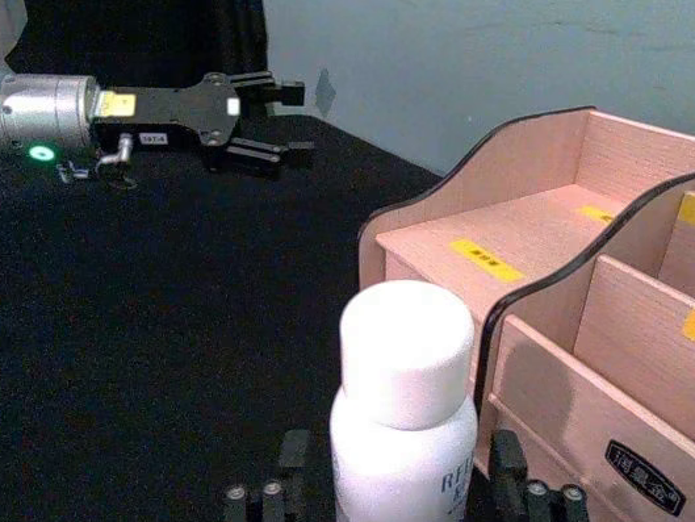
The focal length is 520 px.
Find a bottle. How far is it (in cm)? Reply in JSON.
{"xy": [403, 414], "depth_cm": 13.9}
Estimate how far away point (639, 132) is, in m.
0.33
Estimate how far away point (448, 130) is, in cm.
60.8
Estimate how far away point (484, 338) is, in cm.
23.5
